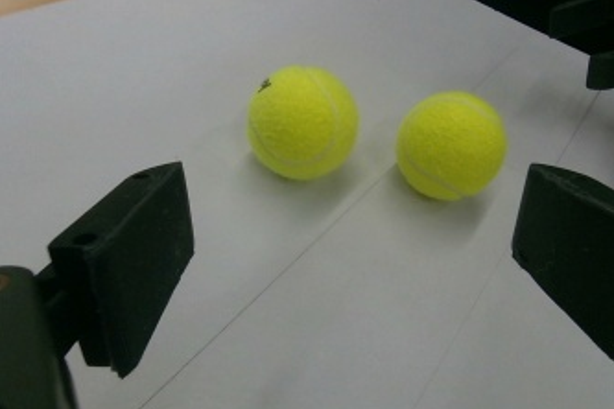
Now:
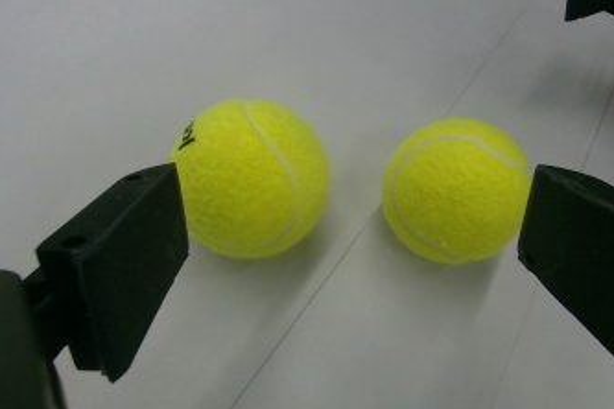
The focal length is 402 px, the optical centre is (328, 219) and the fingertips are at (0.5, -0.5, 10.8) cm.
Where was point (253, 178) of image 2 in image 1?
[309, 106]
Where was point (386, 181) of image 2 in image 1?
[399, 135]
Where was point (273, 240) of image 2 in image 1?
[317, 156]
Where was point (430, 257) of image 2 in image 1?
[431, 193]
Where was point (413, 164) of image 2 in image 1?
[419, 117]
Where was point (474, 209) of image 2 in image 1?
[461, 144]
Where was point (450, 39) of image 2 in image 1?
[455, 63]
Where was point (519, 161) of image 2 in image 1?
[493, 114]
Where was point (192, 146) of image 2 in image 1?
[269, 87]
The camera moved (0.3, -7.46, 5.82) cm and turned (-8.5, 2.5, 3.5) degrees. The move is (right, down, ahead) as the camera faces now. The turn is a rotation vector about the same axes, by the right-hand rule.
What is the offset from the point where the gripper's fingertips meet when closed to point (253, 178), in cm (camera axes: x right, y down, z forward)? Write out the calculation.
In image 1: (309, 106)
Lens distortion: small
Corrected for the turn = (309, 106) rotated by (8.5, -2.5, -3.5) degrees = (281, 40)
Parallax in y = 40 − 178 = -138 px
Pixels from centre = 40 − 219 = -179 px
Depth = (focal length × move down − pixels from centre × move ahead) ÷ parallax = (402 × (-7.46) − (-179) × 5.82) ÷ (-138) = (-2998.92 − (-1041.78)) ÷ (-138) = -1957.14 ÷ (-138) = 14.2 cm
Right of the camera = (x − centre x) × depth ÷ focal length = (253 − 328) × 14.2 ÷ 402 = -2.6 cm
Down from the camera = (y − centre y) × depth ÷ focal length = (178 − 219) × 14.2 ÷ 402 = -1.4 cm
From the fingertips = (right, down, depth) − fingertips = (-2.6, -1.4, 14.2) − (0.5, -0.5, 10.8) = (-3.1, -0.9, 3.4) cm
If I closed now, would that point be between the fingertips? no
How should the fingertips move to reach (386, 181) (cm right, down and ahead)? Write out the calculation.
In image 1: (399, 135)
Lens distortion: small
Corrected for the turn = (399, 135) rotated by (8.5, -2.5, -3.5) degrees = (376, 67)
Parallax in y = 67 − 181 = -114 px
Pixels from centre = 67 − 219 = -152 px
Depth = (focal length × move down − pixels from centre × move ahead) ÷ parallax = (402 × (-7.46) − (-152) × 5.82) ÷ (-114) = (-2998.92 − (-884.64)) ÷ (-114) = -2114.28 ÷ (-114) = 18.5 cm
Right of the camera = (x − centre x) × depth ÷ focal length = (386 − 328) × 18.5 ÷ 402 = 2.7 cm
Down from the camera = (y − centre y) × depth ÷ focal length = (181 − 219) × 18.5 ÷ 402 = -1.7 cm
From the fingertips = (right, down, depth) − fingertips = (2.7, -1.7, 18.5) − (0.5, -0.5, 10.8) = (2.2, -1.2, 7.7) cm
If I closed now, would that point be between the fingertips? no
